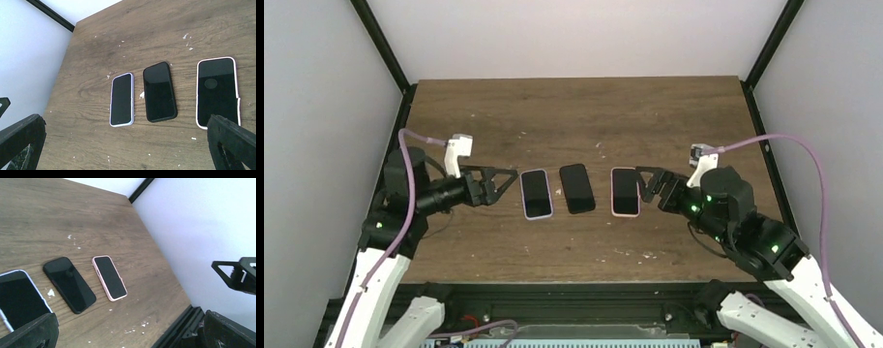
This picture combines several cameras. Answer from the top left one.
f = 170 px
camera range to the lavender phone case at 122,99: 495mm
